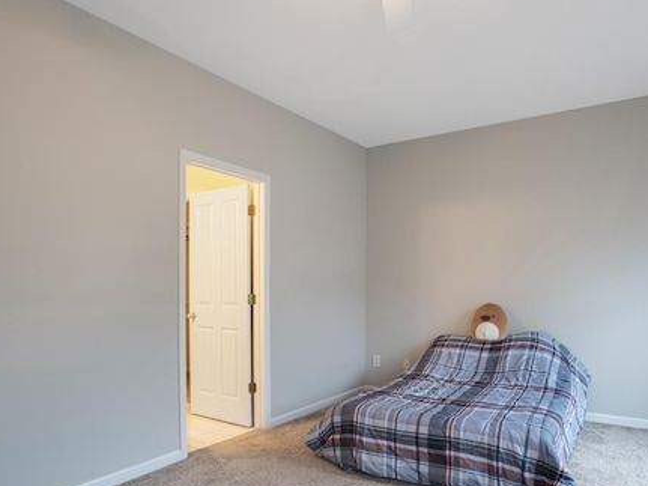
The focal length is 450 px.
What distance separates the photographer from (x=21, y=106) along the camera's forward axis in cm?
235

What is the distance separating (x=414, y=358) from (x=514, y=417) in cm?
203

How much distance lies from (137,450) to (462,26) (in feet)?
10.4

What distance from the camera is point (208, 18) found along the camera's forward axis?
2.65 metres

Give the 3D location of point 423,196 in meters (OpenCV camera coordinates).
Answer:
(1.03, -0.47, 4.62)

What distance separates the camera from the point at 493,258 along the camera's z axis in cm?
417

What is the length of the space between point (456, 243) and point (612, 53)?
2.00 metres

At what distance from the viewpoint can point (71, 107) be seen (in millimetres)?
2545

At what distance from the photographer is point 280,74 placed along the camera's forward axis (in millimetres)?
3311

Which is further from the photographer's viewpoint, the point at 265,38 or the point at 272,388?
the point at 272,388

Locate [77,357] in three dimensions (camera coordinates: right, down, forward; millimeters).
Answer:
(-1331, 627, 2470)

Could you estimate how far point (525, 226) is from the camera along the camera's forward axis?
13.2 ft

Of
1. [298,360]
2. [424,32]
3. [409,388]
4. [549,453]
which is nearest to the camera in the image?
[549,453]

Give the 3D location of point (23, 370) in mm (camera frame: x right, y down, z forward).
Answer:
(-1484, 640, 2265)

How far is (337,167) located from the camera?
457 cm

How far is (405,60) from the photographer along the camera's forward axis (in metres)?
3.07

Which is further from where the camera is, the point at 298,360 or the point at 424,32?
the point at 298,360

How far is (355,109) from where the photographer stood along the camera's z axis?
394cm

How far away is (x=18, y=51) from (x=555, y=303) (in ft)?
13.5

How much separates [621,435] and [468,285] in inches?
67.9

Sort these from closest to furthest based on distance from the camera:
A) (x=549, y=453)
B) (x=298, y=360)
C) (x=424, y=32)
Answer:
(x=549, y=453)
(x=424, y=32)
(x=298, y=360)

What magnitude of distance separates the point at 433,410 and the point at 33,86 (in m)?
2.85

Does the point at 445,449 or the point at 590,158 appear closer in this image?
the point at 445,449
